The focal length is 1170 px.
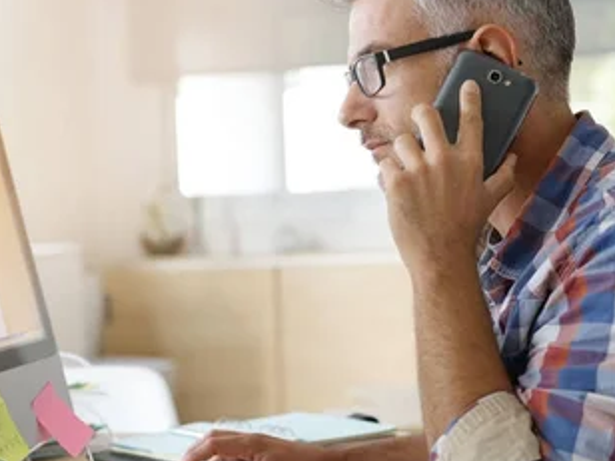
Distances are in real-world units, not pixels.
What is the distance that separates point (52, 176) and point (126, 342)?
82 cm

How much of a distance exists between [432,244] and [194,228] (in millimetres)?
4404

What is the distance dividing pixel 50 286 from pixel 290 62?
159cm

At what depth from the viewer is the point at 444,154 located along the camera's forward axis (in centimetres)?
116

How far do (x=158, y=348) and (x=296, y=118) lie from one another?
1.25 meters

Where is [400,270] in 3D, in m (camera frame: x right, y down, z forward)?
(0.37, 0.16, 4.75)

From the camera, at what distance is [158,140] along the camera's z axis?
5514 millimetres

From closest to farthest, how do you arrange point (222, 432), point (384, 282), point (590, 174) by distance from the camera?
point (590, 174)
point (222, 432)
point (384, 282)

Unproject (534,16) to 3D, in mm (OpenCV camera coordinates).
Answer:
(249, -236, 1308)

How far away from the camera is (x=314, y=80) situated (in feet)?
17.7

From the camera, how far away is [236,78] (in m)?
5.42

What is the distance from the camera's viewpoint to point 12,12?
491 cm

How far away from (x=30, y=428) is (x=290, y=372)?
3.53 meters

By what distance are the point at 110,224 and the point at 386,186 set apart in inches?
177

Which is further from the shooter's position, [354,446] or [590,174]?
[354,446]

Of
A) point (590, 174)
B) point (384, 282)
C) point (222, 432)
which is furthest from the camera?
point (384, 282)

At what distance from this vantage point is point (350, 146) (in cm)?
541

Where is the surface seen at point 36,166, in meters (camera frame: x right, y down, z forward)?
(-1.18, -0.28, 5.03)

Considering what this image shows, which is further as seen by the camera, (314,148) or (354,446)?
(314,148)

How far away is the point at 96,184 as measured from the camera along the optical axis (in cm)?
555

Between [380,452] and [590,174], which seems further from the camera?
[380,452]

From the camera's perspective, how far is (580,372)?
1018mm

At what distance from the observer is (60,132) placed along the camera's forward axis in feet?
17.3
